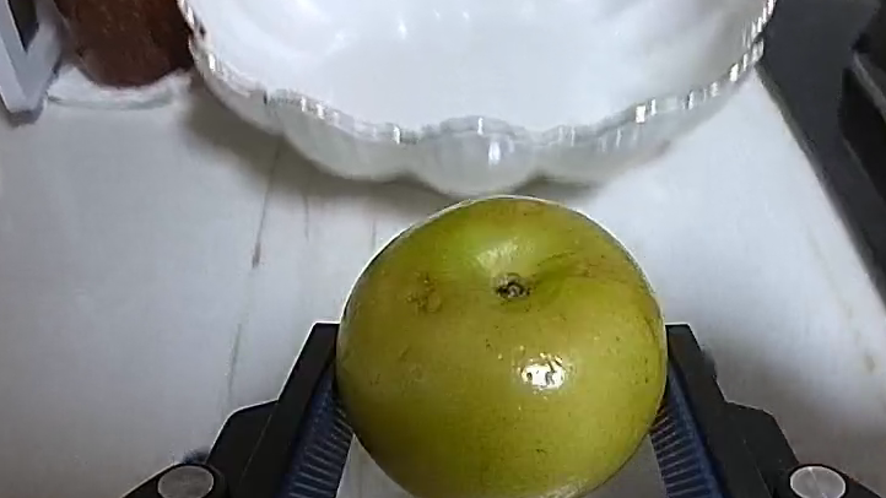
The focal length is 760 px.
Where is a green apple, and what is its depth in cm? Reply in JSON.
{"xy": [504, 336], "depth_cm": 8.9}
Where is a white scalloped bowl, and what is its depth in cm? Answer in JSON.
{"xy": [470, 32], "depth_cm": 41.3}
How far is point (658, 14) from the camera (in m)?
0.407
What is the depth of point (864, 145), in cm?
35.1
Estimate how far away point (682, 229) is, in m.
0.310
